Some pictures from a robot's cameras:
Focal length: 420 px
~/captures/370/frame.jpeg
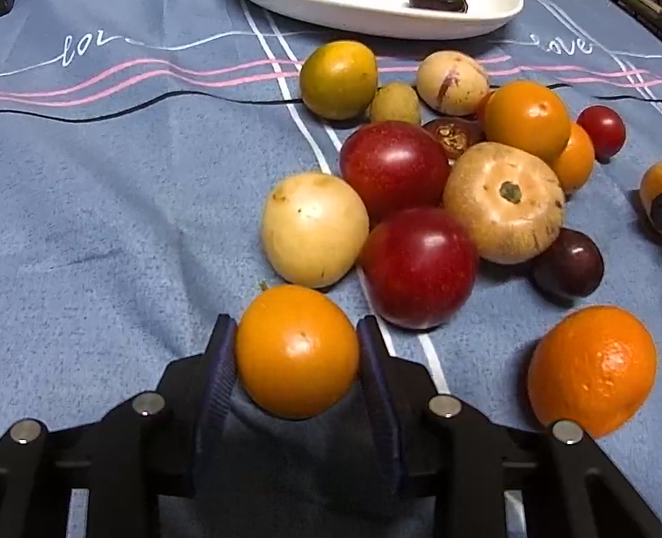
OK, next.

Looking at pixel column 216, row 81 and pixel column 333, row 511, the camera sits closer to pixel column 333, row 511.
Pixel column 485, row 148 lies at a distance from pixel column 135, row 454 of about 0.139 meters.
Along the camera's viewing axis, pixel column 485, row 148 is 0.138 meters out.
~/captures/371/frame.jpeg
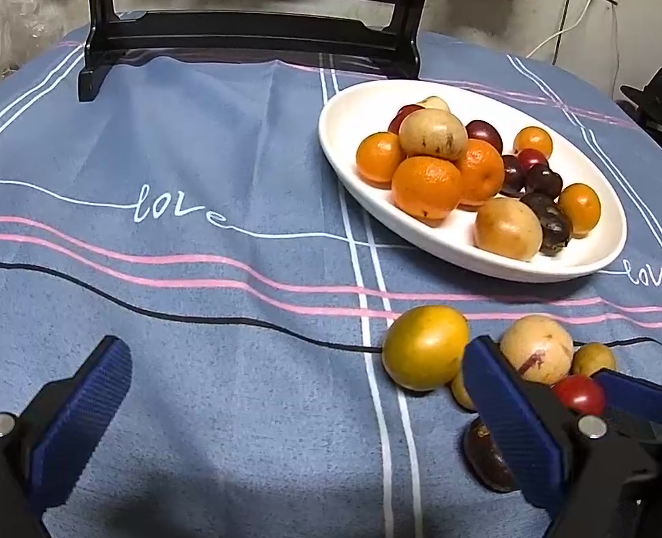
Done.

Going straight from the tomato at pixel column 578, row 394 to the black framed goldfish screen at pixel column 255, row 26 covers 0.433 meters.
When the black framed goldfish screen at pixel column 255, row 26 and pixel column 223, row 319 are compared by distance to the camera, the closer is pixel column 223, row 319.
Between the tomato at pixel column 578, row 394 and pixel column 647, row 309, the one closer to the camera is the tomato at pixel column 578, row 394.
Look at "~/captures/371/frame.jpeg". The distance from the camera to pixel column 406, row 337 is 0.177 meters.
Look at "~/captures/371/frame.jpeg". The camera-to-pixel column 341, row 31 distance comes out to 0.405 meters.
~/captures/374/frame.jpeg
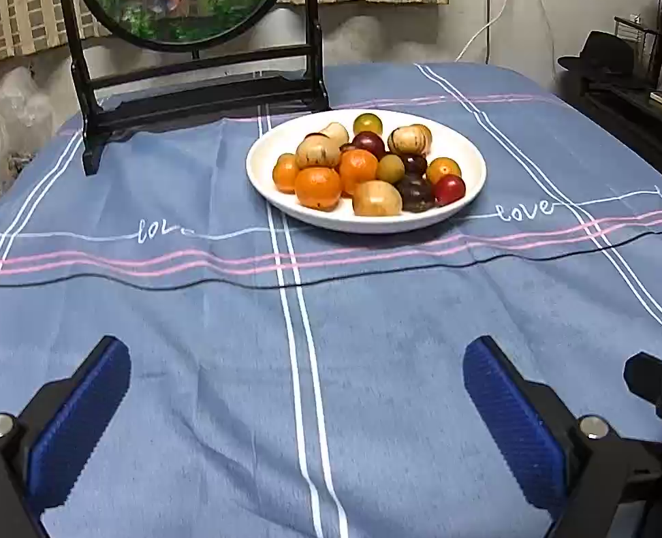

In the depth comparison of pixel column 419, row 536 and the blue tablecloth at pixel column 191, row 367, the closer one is pixel column 419, row 536.
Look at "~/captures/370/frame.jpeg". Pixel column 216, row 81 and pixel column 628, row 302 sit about 0.238 meters from each other.
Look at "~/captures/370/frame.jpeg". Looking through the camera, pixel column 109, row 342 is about 0.124 meters away.
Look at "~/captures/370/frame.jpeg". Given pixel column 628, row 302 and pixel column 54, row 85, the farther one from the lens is pixel column 54, row 85.
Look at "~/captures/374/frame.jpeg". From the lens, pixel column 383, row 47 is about 1.146 meters away.
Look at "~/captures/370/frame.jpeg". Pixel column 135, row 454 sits 0.063 meters from the camera.
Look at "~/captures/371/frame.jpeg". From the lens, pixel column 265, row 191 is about 0.265 meters away.
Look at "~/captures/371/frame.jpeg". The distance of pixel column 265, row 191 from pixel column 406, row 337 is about 0.140 meters.
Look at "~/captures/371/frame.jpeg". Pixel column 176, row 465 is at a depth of 0.142 meters.
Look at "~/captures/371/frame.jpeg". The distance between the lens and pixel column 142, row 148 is 0.272 meters.
